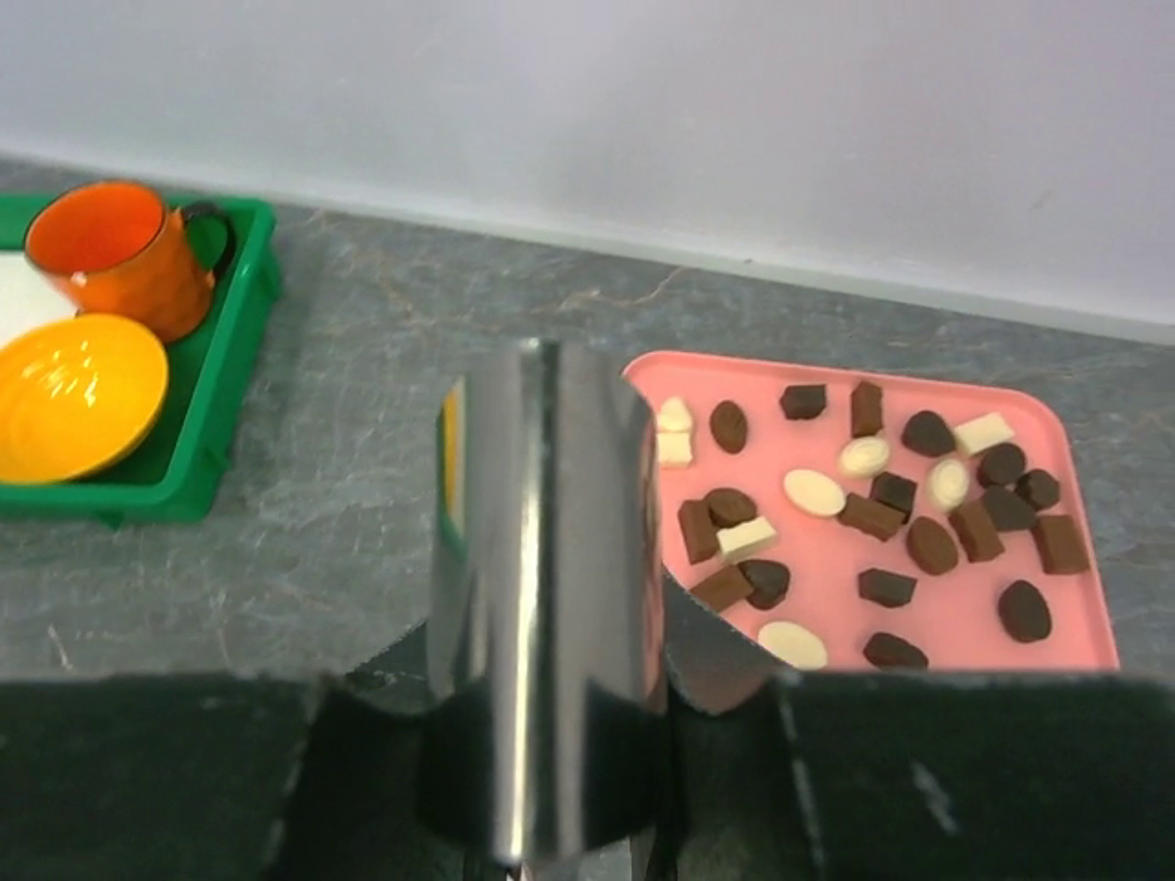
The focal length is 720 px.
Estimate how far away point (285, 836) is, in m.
0.030
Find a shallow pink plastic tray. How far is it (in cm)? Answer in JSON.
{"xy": [955, 615], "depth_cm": 43.1}
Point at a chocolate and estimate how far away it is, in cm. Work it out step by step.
Location: (935, 544)
Edges: (911, 527), (952, 568)
Size in pixels = √((952 − 911)² + (568 − 527)²) = 58 px
True size ≈ 3.4 cm
Distance = focal length × true size ÷ size in pixels = 720 × 3.4 ÷ 58 = 42.2 cm
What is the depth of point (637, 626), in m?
0.077
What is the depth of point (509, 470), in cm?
7.8
